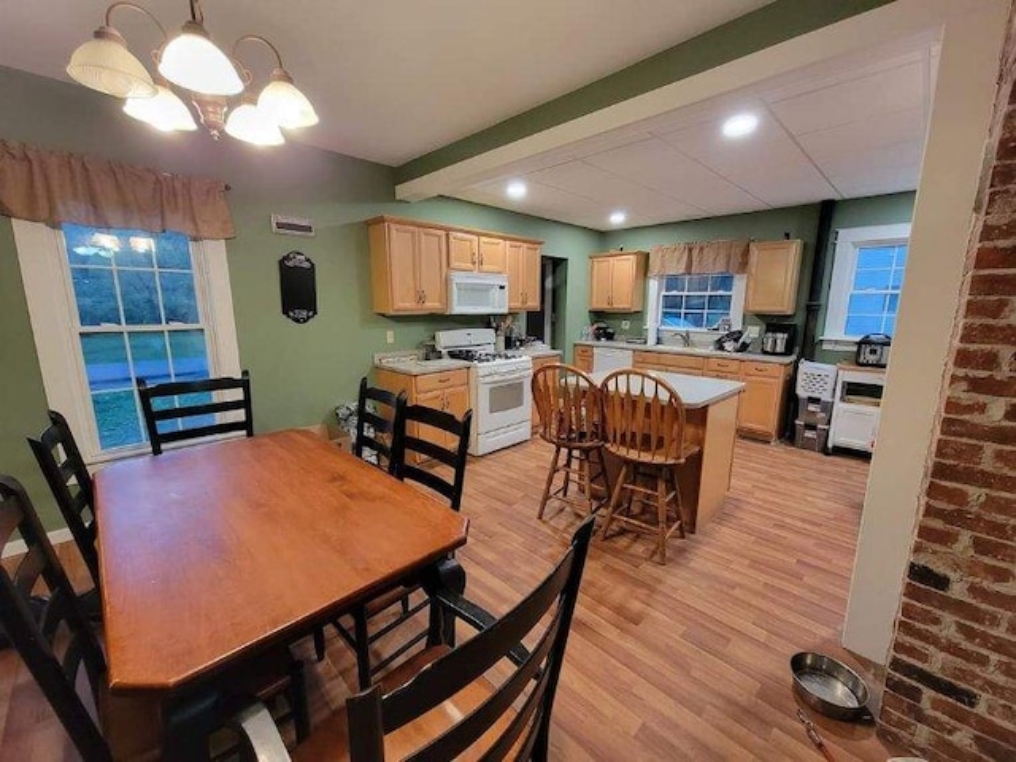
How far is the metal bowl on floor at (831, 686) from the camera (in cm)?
159.3
